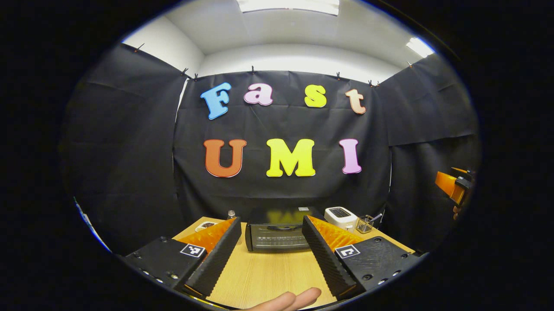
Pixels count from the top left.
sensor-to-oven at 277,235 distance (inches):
18.7
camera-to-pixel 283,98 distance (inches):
38.5
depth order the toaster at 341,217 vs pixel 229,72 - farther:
pixel 229,72
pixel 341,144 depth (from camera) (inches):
36.6
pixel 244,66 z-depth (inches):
39.8
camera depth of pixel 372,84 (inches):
39.0
